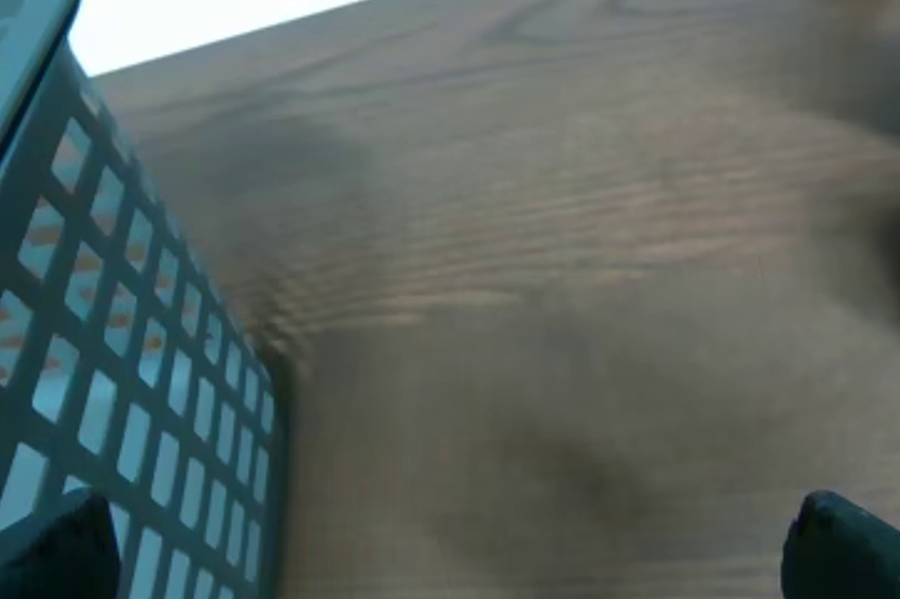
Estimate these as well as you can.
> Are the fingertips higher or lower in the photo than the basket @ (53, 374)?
lower
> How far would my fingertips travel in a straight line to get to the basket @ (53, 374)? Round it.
0.19 metres
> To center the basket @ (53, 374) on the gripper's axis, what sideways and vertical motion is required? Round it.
left by 0.12 metres and down by 0.07 metres
